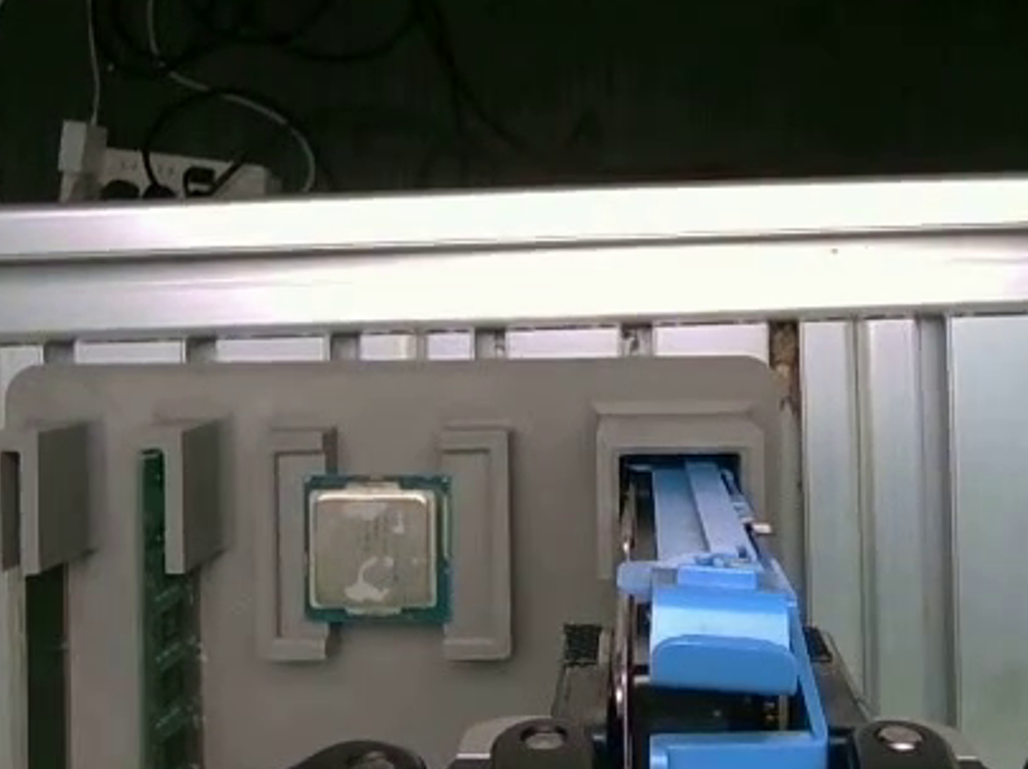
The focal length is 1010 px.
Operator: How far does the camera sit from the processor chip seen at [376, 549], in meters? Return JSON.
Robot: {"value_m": 0.258}
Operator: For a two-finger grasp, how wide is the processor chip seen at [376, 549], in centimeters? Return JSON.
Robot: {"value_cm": 3.8}
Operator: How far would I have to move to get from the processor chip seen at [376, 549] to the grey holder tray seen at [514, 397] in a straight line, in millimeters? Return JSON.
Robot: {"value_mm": 52}
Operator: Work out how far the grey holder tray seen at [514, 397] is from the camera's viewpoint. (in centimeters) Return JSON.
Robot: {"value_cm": 27.0}
